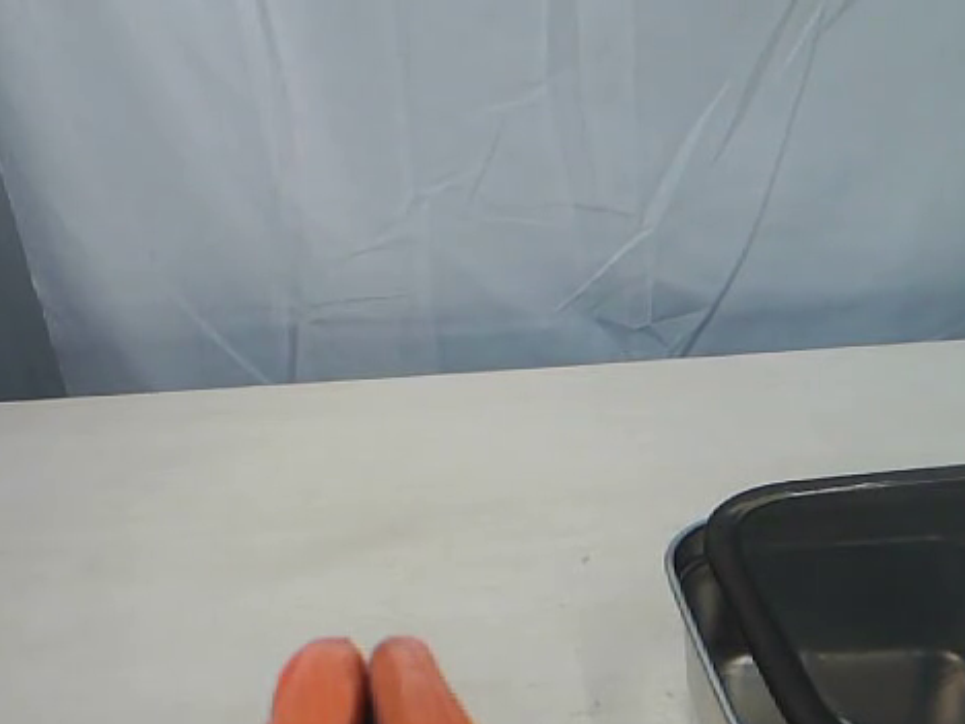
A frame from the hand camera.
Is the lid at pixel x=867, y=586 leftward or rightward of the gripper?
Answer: right
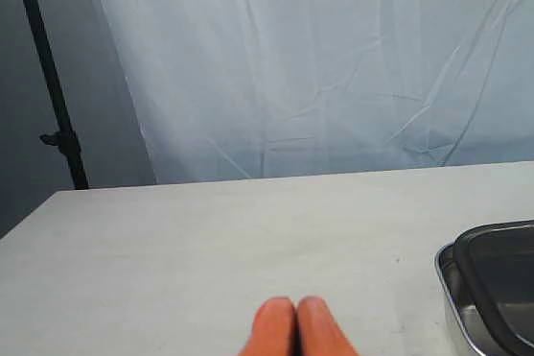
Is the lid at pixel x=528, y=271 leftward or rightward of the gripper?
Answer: right
